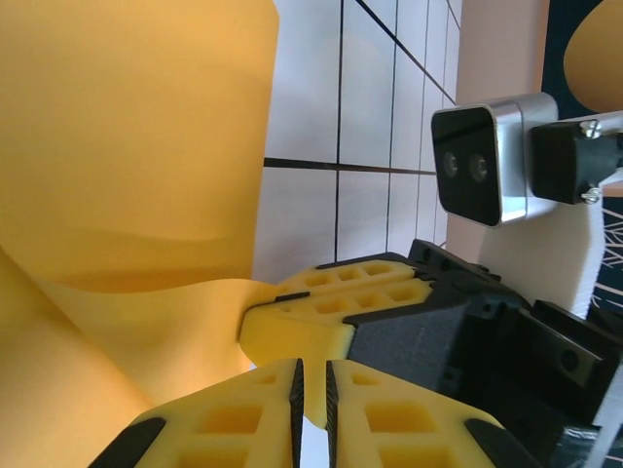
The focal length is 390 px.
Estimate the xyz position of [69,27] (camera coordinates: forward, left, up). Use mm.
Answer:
(90, 57, 49)

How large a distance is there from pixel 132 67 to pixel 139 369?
8.6 centimetres

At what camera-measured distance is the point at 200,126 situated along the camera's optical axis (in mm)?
129

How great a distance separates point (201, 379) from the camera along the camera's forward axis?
135mm

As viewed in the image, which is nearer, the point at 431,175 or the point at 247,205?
the point at 247,205

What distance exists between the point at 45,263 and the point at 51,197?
16 millimetres

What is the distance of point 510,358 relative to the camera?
0.422 feet

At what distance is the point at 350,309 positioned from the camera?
123 mm

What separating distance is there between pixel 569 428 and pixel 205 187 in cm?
13.1

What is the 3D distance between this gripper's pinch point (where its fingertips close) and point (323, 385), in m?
0.022

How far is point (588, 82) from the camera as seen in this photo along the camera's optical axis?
0.534 metres

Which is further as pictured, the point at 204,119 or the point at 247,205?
the point at 247,205

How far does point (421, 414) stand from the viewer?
69 mm

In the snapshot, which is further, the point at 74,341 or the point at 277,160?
the point at 277,160

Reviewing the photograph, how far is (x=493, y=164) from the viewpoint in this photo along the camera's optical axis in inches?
4.87

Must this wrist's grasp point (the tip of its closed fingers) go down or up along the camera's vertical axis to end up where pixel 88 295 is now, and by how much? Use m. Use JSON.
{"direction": "up", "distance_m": 0.019}

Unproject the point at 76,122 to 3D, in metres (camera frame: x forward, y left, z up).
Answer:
(0.093, 0.057, 0.028)

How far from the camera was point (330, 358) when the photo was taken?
112 mm

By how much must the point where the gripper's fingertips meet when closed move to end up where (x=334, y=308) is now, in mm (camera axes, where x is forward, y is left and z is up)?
(35, -7, 10)

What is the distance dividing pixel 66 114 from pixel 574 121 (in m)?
0.139

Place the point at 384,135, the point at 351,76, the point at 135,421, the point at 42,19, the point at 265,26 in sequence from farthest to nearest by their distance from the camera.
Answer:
the point at 384,135, the point at 351,76, the point at 265,26, the point at 42,19, the point at 135,421

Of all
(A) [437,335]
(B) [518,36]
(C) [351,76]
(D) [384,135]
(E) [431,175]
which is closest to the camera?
(A) [437,335]

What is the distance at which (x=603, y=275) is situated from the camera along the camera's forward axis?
552 mm

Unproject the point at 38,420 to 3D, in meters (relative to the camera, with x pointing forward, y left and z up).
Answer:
(0.092, 0.065, -0.044)

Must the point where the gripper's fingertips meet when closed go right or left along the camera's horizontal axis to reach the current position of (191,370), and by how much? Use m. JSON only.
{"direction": "left", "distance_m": 0.042}

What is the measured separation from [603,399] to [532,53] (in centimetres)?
60.1

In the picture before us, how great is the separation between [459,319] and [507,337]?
0.94 inches
